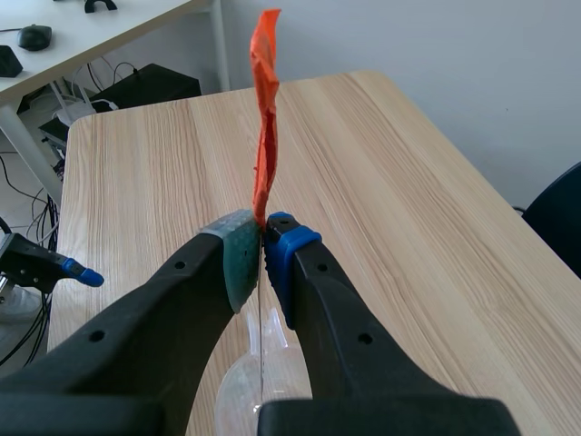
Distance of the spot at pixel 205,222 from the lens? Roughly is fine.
479 mm

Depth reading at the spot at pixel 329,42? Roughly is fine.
989 mm

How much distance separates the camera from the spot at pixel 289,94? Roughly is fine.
678 mm

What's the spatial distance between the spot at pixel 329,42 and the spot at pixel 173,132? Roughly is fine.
599 mm

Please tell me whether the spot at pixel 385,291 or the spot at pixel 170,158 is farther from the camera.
the spot at pixel 170,158

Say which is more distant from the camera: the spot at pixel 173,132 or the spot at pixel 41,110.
the spot at pixel 41,110

